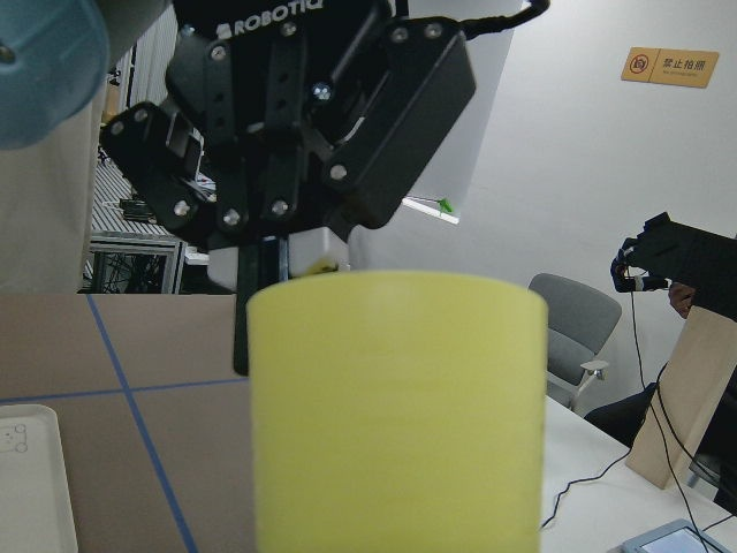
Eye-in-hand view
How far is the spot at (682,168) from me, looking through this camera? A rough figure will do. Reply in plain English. The distance between the lens and the spot at (682,168) is 239cm.
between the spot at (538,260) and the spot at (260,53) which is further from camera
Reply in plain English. In this photo, of the spot at (538,260) and the spot at (260,53), the more distant one is the spot at (538,260).
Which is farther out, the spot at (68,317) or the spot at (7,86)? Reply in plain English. Checking the spot at (68,317) against the spot at (7,86), the farther from the camera turns out to be the spot at (68,317).
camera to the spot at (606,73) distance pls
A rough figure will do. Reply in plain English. Along the camera's viewing axis, the spot at (606,73) is 267cm out.
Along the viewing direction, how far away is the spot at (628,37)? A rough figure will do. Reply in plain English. The spot at (628,37) lies at roughly 258cm from the camera.
